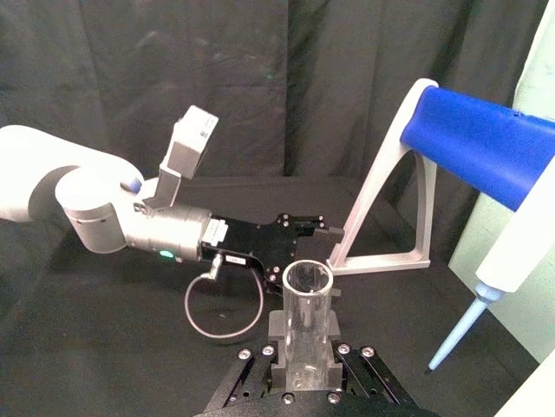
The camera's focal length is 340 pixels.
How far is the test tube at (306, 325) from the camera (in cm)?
12.4
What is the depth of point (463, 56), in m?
0.702
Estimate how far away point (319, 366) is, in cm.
13.4
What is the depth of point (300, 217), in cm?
39.1
